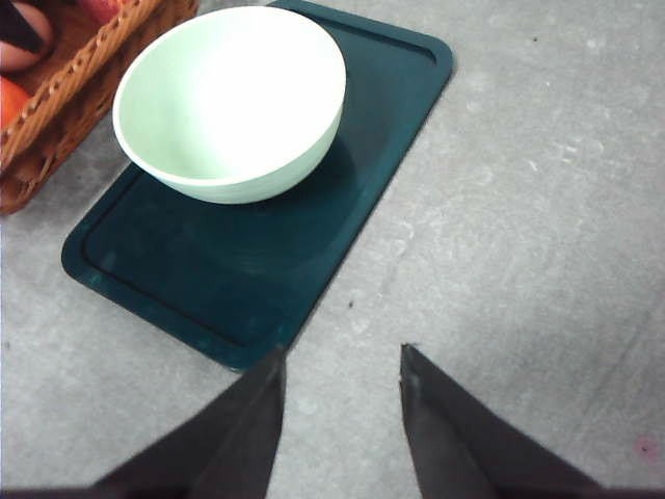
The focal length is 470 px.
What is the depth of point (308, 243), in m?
0.28
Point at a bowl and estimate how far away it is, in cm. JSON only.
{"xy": [229, 99], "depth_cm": 32.1}
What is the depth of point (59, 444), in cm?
25.0
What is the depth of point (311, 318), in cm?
26.7
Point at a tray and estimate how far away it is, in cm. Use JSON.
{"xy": [208, 282], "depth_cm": 27.9}
